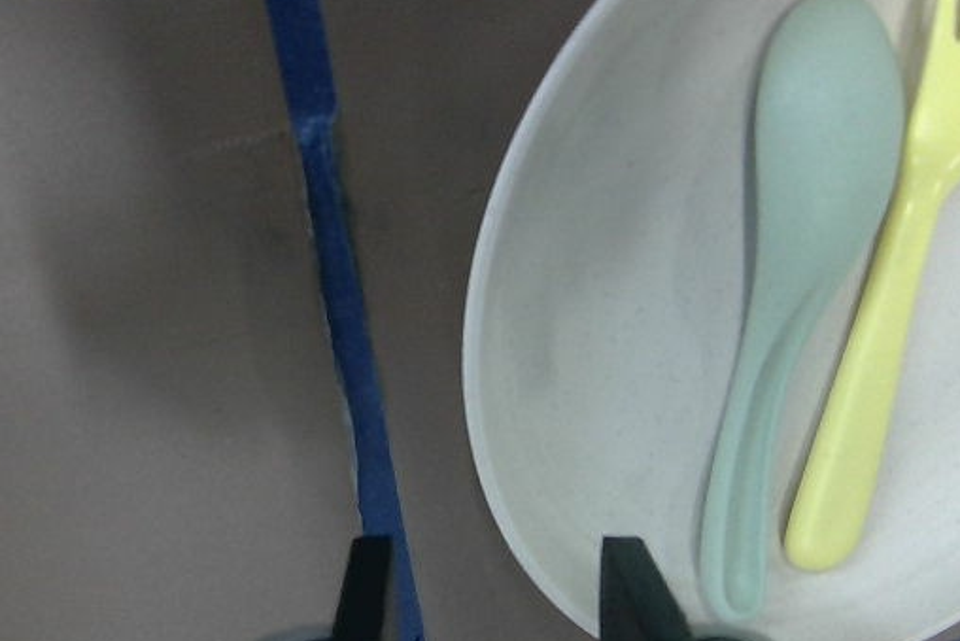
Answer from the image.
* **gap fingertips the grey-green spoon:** 126 mm
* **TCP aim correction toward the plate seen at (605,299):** right by 27 mm, then up by 45 mm
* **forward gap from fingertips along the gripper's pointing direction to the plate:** 64 mm
